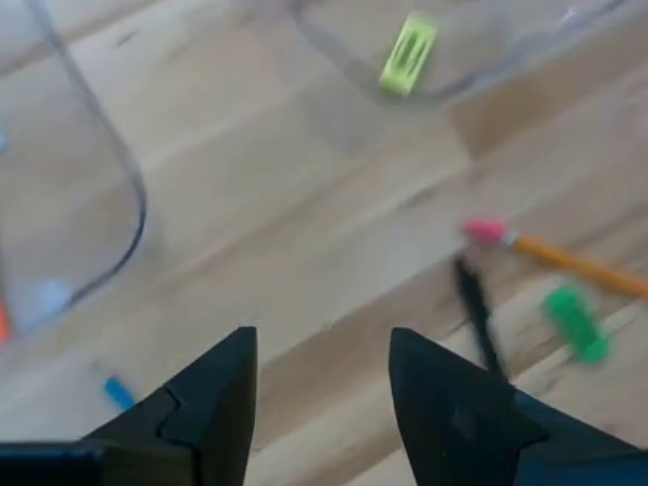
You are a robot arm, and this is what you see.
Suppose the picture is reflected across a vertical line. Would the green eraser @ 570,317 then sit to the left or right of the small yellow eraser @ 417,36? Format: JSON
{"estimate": "left"}

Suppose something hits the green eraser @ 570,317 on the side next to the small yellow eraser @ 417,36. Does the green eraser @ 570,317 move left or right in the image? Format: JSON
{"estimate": "right"}

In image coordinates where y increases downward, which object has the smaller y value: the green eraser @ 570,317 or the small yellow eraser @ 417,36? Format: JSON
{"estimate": "the small yellow eraser"}

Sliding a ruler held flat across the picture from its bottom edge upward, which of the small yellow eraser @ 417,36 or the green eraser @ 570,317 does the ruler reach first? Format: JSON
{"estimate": "the green eraser"}

